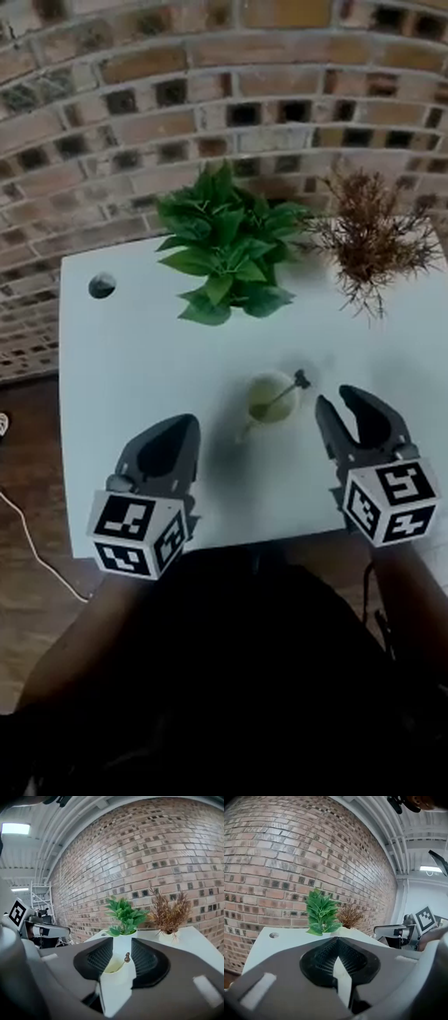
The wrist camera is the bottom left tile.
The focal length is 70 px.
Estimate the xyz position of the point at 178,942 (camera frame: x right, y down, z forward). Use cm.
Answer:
(32.1, 18.2, 21.0)

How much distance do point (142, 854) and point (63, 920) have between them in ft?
5.729

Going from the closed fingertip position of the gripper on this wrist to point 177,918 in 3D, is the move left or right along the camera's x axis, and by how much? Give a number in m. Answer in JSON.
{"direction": "right", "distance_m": 0.239}

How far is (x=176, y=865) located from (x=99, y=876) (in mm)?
641

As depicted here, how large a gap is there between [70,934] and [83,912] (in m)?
0.813

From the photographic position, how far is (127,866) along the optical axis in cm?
45.1

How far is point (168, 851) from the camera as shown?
0.870 ft

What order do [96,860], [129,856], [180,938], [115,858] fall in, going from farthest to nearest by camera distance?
[96,860], [115,858], [129,856], [180,938]

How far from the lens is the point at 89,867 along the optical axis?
2.188 ft

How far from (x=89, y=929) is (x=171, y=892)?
91.0 cm

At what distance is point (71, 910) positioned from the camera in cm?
102.0

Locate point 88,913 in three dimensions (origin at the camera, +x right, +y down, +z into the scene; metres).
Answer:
(-0.276, 0.065, 0.776)

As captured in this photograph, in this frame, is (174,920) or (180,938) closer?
(174,920)

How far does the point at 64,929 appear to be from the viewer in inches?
6.88

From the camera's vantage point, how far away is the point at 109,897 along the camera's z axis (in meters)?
0.587

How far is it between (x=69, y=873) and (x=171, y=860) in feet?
4.194

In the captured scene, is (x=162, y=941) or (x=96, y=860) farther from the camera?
(x=96, y=860)

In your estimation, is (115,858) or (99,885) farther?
(99,885)

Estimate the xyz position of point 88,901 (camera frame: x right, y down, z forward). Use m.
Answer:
(-0.273, -0.071, 0.748)

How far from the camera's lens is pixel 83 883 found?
2.469ft

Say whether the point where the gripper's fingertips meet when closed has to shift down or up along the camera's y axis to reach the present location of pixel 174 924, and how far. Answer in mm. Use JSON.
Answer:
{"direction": "down", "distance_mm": 21}

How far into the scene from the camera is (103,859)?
0.556m

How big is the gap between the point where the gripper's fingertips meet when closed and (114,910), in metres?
0.257

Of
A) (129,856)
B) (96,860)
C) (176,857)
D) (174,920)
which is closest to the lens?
(174,920)

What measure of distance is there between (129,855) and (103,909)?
525 mm

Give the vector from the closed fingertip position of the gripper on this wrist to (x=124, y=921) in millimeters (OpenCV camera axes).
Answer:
(52, 20, 214)

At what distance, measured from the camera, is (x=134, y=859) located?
0.409 m
